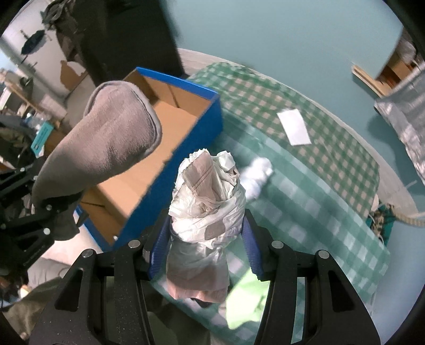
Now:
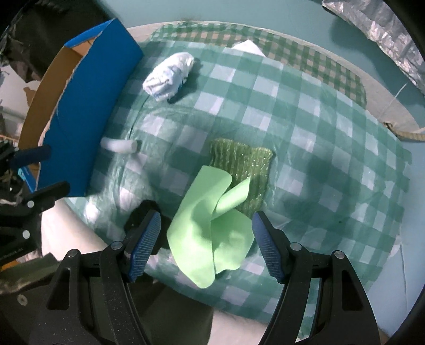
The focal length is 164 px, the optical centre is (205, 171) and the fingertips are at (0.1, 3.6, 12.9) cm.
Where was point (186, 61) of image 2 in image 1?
[267, 170]
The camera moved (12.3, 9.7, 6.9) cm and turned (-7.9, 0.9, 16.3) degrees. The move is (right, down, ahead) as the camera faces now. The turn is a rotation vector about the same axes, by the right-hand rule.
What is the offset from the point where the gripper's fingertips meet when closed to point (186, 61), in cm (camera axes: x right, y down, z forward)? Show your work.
Same point in image 1: (267, 170)
Lens distortion: too large to triangulate
Estimated depth ≈ 20.5 cm
Right of the camera ≈ -2.8 cm
Down from the camera ≈ -16.6 cm
Offset = (right, down, depth) - fingertips = (-2.8, -16.6, 20.5) - (0.1, 3.6, 12.9) = (-2.9, -20.2, 7.6) cm
Between the fingers? no
